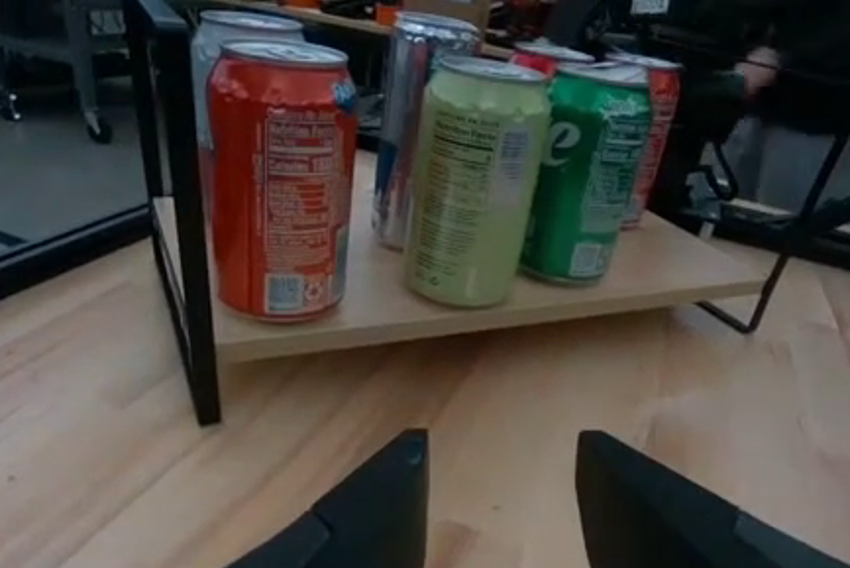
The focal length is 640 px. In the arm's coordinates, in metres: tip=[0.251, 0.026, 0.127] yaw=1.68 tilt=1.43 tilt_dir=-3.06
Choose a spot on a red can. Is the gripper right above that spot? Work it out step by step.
Red can: pixel (275, 179)
Where the gripper would land: below the image
Offset right in the image ≈ -0.085 m
Offset up in the image ≈ 0.183 m
Image right, in the arm's axes = (cos(yaw), sin(yaw)) = (cos(1.68), sin(1.68)) = (-0.109, 0.994)
Image up, in the arm's axes = (-sin(yaw), cos(yaw)) = (-0.994, -0.109)
Move = offset right × image right + offset up × image up = -0.085 × (-0.109, 0.994) + 0.183 × (-0.994, -0.109) = (-0.173, -0.104) m
New position = tip + move = (0.251, 0.026) + (-0.173, -0.104) = (0.078, -0.078) m
Distance to move = √((-0.173)² + (-0.104)²) = 0.202 m
Lined up (within 0.02 m)? 0.202 ≥ 0.02, so no
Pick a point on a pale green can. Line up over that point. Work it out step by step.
Pale green can: pixel (476, 179)
Where the gripper would land: below the image
Offset right in the image ≈ 0.003 m
Offset up in the image ≈ 0.227 m
Image right, in the arm's axes = (cos(yaw), sin(yaw)) = (cos(1.68), sin(1.68)) = (-0.109, 0.994)
Image up, in the arm's axes = (-sin(yaw), cos(yaw)) = (-0.994, -0.109)
Move = offset right × image right + offset up × image up = 0.003 × (-0.109, 0.994) + 0.227 × (-0.994, -0.109) = (-0.226, -0.022) m
New position = tip + move = (0.251, 0.026) + (-0.226, -0.022) = (0.025, 0.004) m
Distance to move = √((-0.226)² + (-0.022)²) = 0.227 m
Lined up already (within 0.02 m)? 0.227 ≥ 0.02, so no
